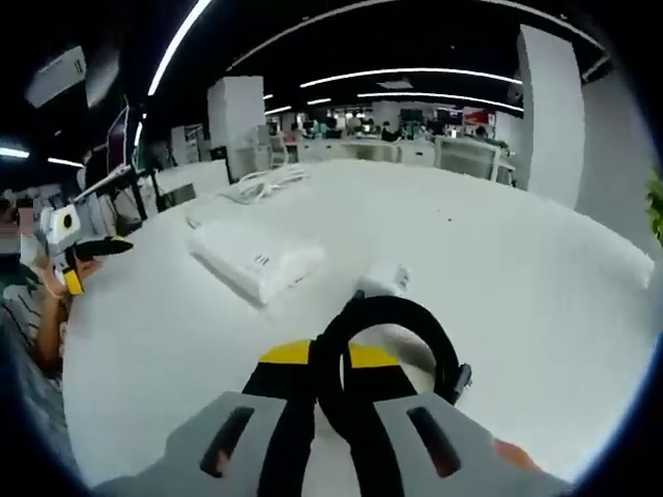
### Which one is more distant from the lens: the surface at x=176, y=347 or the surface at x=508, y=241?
The surface at x=508, y=241.

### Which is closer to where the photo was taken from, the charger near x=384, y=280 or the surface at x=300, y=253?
The charger near x=384, y=280.

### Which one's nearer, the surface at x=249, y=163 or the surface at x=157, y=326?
The surface at x=157, y=326.

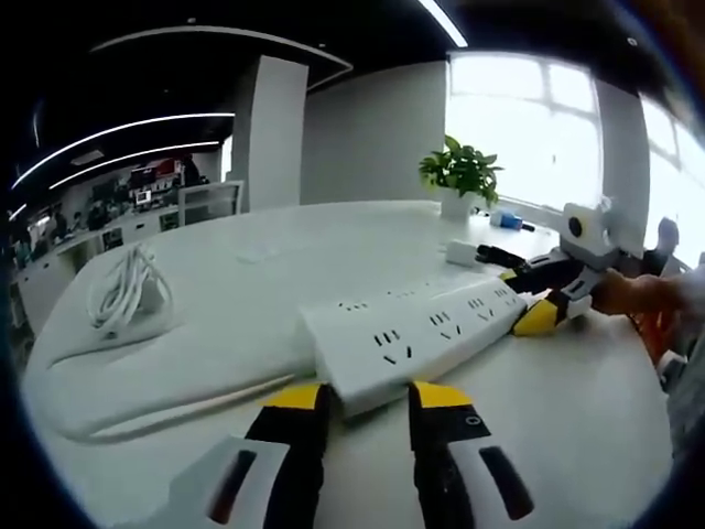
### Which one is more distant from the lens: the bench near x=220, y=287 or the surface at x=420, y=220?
The surface at x=420, y=220.

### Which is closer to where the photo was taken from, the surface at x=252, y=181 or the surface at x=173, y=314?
The surface at x=173, y=314.

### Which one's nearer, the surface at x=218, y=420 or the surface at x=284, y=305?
The surface at x=218, y=420.

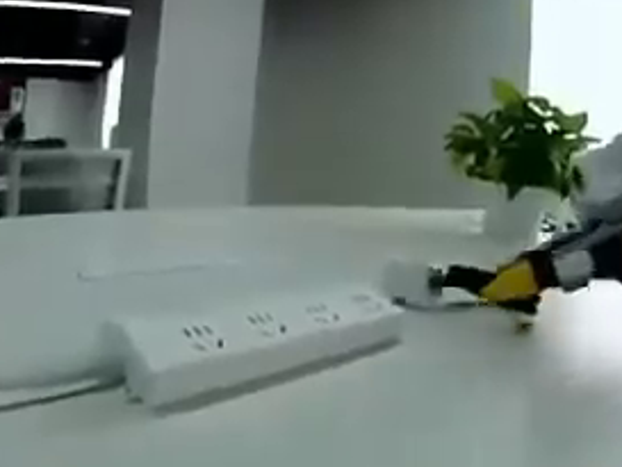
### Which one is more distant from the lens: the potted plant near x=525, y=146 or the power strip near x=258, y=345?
The potted plant.

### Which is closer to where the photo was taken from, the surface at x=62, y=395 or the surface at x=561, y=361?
The surface at x=62, y=395.

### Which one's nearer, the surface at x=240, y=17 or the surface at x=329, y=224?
The surface at x=329, y=224.

